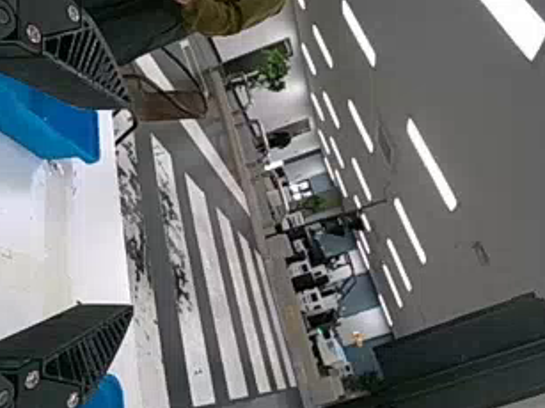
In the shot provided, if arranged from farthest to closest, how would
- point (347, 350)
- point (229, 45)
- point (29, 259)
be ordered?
point (347, 350) → point (229, 45) → point (29, 259)

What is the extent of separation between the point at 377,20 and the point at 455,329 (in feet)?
14.08

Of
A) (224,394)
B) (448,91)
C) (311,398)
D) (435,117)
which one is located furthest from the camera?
(311,398)

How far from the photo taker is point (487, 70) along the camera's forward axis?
2.97 m

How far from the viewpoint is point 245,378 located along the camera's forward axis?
3.69 m

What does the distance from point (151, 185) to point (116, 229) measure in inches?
95.50

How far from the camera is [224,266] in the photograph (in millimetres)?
4273

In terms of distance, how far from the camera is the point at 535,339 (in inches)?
56.39

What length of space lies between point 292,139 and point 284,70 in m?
1.38

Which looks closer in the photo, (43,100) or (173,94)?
(43,100)

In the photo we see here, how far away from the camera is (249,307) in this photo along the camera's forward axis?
4.72 m

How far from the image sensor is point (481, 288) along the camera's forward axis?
4.54m

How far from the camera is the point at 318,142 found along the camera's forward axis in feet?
25.18

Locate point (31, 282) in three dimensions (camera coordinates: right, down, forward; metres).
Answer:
(-0.302, 0.099, 0.475)

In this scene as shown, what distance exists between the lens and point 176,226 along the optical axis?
3270 millimetres

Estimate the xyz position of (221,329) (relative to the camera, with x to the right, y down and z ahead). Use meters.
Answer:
(-0.470, 1.140, 3.500)

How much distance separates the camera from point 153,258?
103.28 inches

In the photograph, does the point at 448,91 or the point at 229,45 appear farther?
the point at 229,45

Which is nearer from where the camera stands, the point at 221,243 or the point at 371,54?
the point at 221,243

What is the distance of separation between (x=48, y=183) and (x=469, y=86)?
138.84 inches

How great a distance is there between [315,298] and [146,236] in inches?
248.83

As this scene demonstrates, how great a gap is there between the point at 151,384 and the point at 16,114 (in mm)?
1968

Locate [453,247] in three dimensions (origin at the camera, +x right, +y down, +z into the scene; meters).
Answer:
(2.336, 0.563, 4.983)
